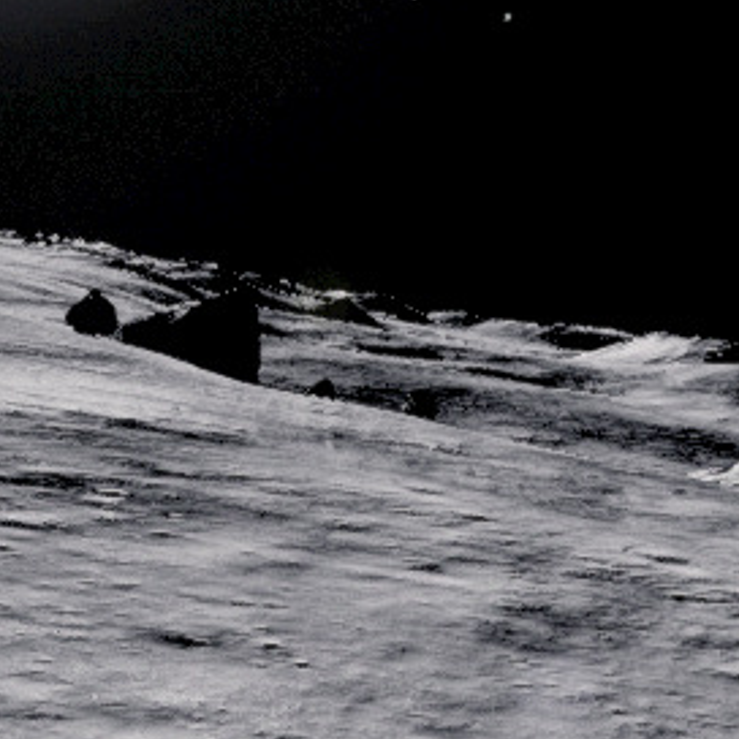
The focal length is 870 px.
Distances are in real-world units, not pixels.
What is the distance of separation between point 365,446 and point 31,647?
908 inches

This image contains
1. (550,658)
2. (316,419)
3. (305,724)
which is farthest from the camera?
(316,419)

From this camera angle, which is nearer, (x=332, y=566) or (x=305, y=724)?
(x=305, y=724)

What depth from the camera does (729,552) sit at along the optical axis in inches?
1000

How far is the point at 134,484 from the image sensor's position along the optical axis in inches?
862

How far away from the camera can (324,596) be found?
51.8 feet

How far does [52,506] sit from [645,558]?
49.7 ft

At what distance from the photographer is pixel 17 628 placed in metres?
12.2

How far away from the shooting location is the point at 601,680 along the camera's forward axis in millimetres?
13691

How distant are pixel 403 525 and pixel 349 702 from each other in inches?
436

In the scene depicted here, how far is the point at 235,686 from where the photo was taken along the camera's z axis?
11385 mm

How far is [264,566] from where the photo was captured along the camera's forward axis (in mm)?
16998

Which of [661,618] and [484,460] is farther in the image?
[484,460]

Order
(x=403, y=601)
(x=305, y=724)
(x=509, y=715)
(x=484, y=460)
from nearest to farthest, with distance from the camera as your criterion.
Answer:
(x=305, y=724)
(x=509, y=715)
(x=403, y=601)
(x=484, y=460)

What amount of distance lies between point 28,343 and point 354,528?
34028 mm

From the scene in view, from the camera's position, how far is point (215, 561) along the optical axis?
1684cm

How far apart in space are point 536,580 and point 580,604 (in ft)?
5.11

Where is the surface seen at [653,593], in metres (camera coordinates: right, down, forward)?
(6.77, 5.42, 19.69)

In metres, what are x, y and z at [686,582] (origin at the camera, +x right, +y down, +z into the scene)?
(8.11, 5.55, 21.16)

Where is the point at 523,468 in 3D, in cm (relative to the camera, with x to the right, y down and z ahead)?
(639, 431, 3502)

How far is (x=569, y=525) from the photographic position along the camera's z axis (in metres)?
25.8

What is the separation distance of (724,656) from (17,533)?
45.0ft

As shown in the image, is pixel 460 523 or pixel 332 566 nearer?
pixel 332 566
